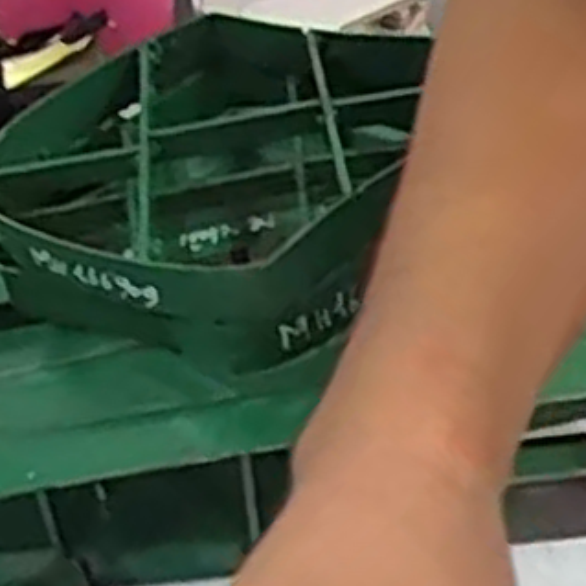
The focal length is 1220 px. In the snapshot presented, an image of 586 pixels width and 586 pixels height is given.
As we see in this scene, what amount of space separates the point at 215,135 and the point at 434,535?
14.99 inches

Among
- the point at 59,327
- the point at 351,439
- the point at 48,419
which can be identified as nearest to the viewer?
the point at 351,439

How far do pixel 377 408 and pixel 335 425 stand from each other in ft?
0.046

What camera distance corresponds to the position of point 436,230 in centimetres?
30.9

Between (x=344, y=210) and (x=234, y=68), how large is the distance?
207 mm

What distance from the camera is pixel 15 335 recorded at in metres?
0.638

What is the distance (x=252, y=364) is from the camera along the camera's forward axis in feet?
1.811

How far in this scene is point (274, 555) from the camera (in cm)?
24.7

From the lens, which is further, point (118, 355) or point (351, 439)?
point (118, 355)

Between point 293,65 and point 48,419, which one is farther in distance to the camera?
point 293,65

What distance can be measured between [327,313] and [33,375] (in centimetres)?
15.9

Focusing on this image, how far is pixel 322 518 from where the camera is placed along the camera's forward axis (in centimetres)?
25.1

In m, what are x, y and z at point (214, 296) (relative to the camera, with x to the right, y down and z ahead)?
(-0.034, 0.002, 0.525)

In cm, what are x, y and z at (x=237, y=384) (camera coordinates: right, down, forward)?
(-2.5, 4.2, 56.1)

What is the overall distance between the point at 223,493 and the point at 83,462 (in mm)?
75

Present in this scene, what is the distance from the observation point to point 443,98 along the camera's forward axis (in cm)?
36.1

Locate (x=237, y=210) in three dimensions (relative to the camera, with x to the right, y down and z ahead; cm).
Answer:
(-2.8, -4.2, 61.6)

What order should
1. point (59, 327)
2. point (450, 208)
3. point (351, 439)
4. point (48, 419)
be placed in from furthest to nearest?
point (59, 327)
point (48, 419)
point (450, 208)
point (351, 439)

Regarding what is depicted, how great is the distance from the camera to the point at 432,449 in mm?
259

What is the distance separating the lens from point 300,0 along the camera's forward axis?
0.885 metres

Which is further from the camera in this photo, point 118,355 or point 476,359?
point 118,355

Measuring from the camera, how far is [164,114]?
0.676 meters

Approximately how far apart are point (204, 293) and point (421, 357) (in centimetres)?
25.4
